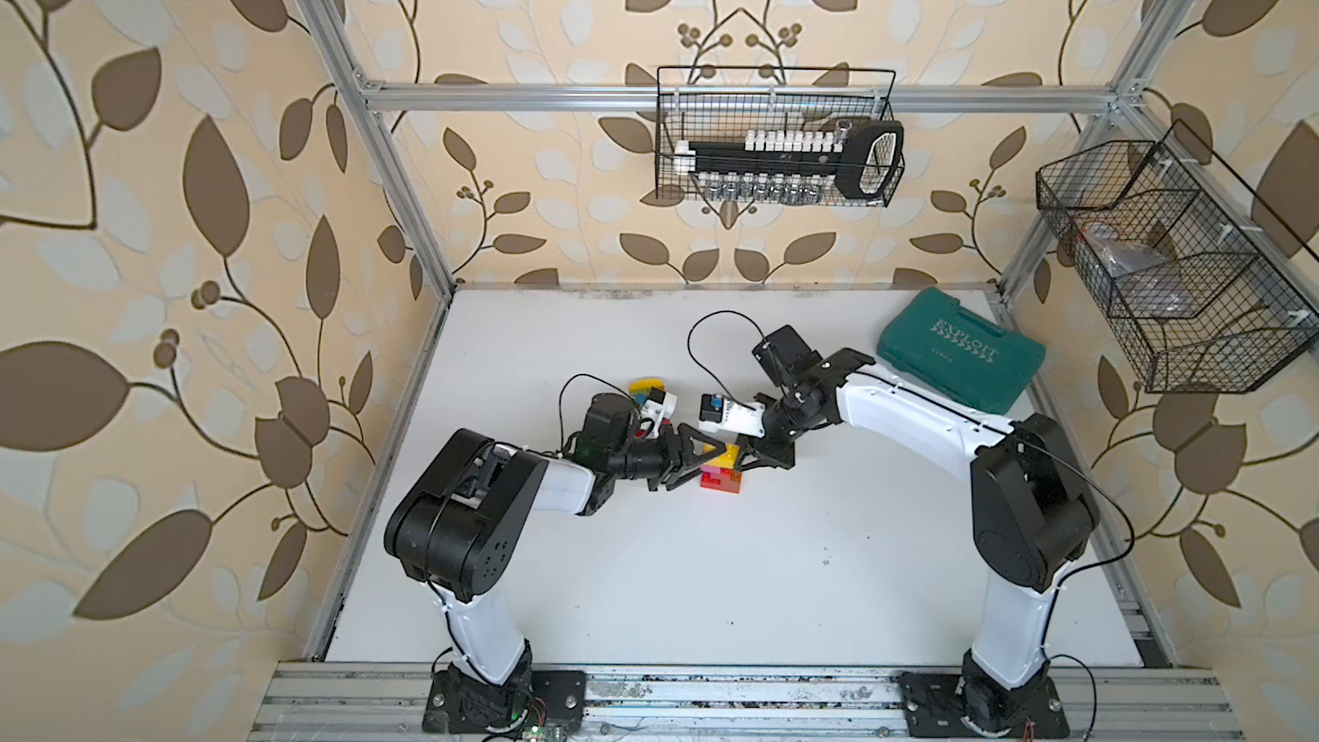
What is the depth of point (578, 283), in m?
1.255
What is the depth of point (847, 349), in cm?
70.6
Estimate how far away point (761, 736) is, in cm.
73.7
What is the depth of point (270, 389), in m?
0.773
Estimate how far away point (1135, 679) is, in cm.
78.4
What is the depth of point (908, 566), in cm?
87.6
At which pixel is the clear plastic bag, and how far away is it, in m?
(1116, 256), 0.739 m
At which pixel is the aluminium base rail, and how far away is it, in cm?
(321, 725), 74.1 cm
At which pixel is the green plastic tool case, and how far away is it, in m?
(932, 338), 1.084 m
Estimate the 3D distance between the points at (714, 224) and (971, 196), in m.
0.477
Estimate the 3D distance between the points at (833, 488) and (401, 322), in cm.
81.2
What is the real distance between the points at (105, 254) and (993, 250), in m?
1.326
